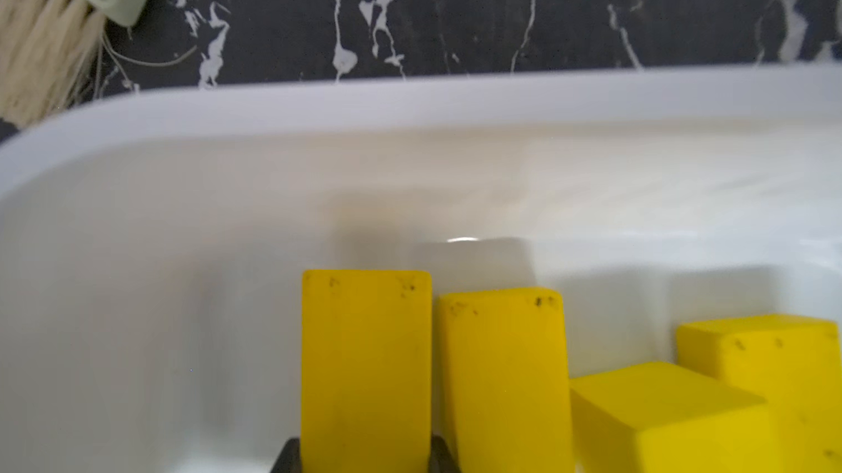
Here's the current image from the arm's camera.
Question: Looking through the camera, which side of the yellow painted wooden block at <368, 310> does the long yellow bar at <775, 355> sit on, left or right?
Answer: Right

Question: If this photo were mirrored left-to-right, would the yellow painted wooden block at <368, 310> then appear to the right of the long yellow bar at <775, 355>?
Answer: Yes

